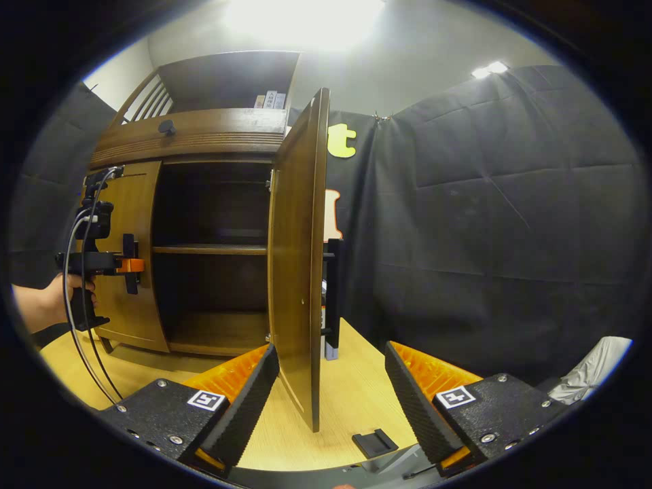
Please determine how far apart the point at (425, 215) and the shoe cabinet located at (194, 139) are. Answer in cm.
Roughly 84.1 cm.
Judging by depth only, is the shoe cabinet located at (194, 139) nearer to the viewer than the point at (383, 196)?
Yes.
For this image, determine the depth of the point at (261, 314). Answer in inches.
Roughly 29.7 in.
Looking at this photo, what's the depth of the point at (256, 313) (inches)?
Roughly 30.0 in.
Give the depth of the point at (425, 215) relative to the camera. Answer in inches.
Roughly 32.1 in.
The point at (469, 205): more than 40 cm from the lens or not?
Yes.
